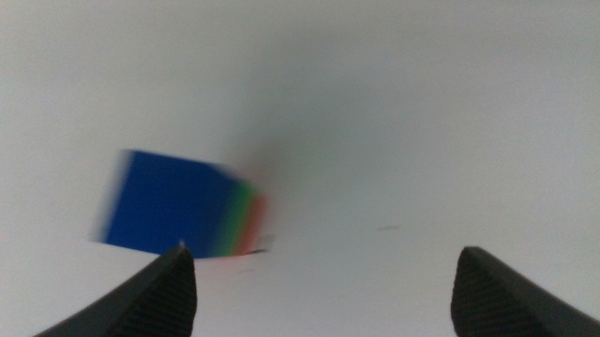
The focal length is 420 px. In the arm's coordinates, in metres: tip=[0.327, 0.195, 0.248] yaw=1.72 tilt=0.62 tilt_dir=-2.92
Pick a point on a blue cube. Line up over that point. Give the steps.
Blue cube: at (169, 202)
Going straight down, the gripper lands at: (323, 287)
Error right in the image ≈ -0.085 m
Error up in the image ≈ 0.046 m
Image right, in the arm's axes = (cos(yaw), sin(yaw)) = (cos(1.72), sin(1.72)) = (-0.149, 0.989)
Image up, in the arm's axes = (-sin(yaw), cos(yaw)) = (-0.989, -0.149)
Move = error right × image right + error up × image up = -0.085 × (-0.149, 0.989) + 0.046 × (-0.989, -0.149) = (-0.033, -0.091) m
Target = tip + move = (0.327, 0.195) + (-0.033, -0.091) = (0.294, 0.104) m
Length of the move = √((-0.033)² + (-0.091)²) = 0.097 m
Already lined up (within 0.02 m)? 0.097 ≥ 0.02, so no
